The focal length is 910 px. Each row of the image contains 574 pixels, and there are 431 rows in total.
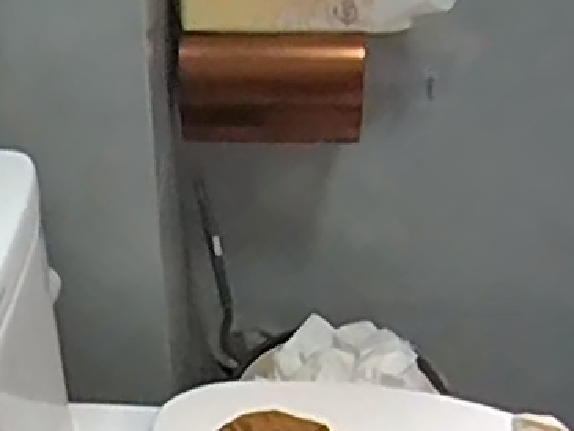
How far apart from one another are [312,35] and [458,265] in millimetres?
614

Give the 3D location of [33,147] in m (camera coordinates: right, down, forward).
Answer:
(-0.264, -0.071, 0.919)

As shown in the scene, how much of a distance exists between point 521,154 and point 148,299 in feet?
2.00

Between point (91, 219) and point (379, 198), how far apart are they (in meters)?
0.55

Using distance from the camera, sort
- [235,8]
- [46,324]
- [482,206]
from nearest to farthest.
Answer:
1. [46,324]
2. [235,8]
3. [482,206]

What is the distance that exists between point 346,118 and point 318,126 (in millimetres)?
35

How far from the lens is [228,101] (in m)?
1.06

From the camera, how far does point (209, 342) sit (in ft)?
4.06

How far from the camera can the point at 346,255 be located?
1444mm

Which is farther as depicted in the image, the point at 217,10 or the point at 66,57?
the point at 217,10

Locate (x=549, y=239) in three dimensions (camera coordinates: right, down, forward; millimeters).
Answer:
(393, 35, 1445)

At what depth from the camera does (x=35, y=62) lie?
0.87 meters

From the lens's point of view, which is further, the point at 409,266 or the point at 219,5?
the point at 409,266

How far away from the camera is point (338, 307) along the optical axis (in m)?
1.50

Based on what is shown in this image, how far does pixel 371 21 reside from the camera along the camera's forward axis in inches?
38.77

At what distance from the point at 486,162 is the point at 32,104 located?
0.69 metres

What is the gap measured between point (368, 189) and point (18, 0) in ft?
2.16

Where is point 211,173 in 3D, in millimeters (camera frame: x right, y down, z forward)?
(-114, -63, 1351)

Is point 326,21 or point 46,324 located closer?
point 46,324

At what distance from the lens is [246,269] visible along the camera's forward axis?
1449mm

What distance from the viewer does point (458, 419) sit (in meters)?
0.86

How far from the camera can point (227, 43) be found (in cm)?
100.7

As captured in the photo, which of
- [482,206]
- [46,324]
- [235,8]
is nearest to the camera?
[46,324]
